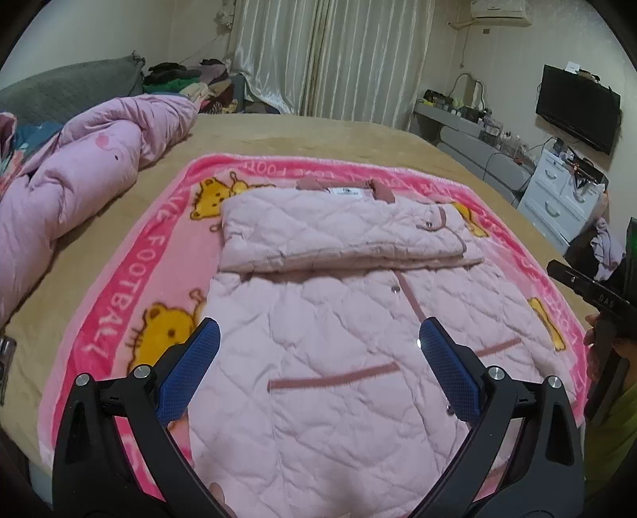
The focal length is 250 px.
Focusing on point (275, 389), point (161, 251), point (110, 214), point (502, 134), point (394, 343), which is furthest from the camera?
point (502, 134)

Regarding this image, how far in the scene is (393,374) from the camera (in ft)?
0.769

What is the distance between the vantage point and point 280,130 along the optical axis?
110.6cm

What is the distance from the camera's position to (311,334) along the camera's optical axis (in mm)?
275

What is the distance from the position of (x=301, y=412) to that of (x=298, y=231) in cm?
24.6

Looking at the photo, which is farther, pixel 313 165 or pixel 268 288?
pixel 313 165

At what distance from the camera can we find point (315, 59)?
1.942 m

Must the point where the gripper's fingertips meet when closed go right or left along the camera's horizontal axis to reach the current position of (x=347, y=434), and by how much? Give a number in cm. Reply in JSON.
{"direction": "right", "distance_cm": 2.8}

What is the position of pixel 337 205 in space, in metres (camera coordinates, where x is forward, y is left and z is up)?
(0.422, -0.034, 0.085)

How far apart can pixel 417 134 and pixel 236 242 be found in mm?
3010

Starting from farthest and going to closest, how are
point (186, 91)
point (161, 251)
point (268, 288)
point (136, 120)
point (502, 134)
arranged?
1. point (502, 134)
2. point (186, 91)
3. point (136, 120)
4. point (161, 251)
5. point (268, 288)

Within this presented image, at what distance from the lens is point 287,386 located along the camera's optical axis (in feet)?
0.709

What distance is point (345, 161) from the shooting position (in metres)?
0.828

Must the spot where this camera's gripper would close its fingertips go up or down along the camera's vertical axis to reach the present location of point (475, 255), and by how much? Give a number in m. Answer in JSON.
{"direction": "up", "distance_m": 0.032}

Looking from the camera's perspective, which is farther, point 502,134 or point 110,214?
point 502,134

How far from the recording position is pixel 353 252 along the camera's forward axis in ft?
1.130

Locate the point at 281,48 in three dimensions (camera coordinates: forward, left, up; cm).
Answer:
(180.3, 36.9, 206.8)

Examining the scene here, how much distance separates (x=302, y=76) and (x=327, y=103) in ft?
1.372

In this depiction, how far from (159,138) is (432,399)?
1.003m

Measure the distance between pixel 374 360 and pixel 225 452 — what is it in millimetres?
181

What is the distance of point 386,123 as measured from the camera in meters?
2.553

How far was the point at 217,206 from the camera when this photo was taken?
519 millimetres

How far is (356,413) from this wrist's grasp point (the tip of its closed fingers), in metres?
0.140

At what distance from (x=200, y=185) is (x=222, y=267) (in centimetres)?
30.8

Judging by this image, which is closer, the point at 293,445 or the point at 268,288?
the point at 293,445

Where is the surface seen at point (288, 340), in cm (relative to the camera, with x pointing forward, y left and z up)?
(26.5, 3.3, -9.8)

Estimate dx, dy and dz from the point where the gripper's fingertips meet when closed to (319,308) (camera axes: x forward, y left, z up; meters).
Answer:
(0.179, -0.002, -0.035)
